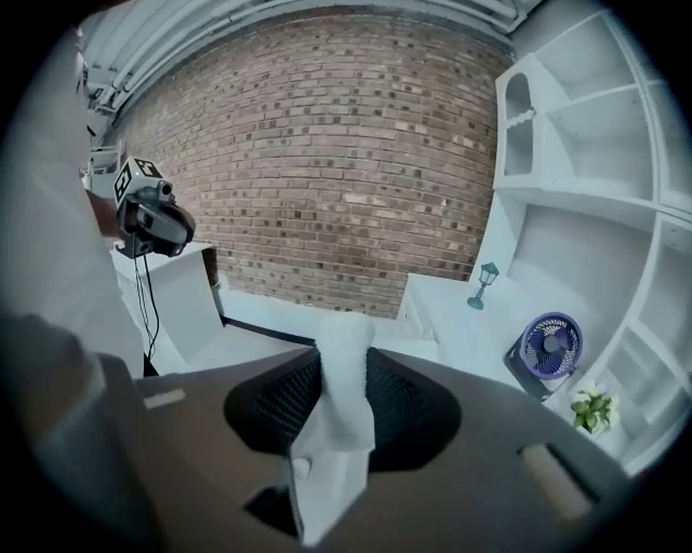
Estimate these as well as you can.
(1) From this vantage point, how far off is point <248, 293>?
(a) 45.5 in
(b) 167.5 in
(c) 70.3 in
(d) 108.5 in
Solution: a
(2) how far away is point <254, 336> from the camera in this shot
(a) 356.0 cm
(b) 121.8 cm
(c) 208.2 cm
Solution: b
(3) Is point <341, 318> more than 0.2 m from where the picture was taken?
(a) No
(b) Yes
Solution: a
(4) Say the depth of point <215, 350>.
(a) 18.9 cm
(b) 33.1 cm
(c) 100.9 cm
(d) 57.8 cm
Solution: c
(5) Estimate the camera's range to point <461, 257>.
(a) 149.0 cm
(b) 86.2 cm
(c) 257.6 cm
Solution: b
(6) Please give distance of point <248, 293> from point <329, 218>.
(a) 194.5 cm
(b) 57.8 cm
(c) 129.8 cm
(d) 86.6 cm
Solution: d
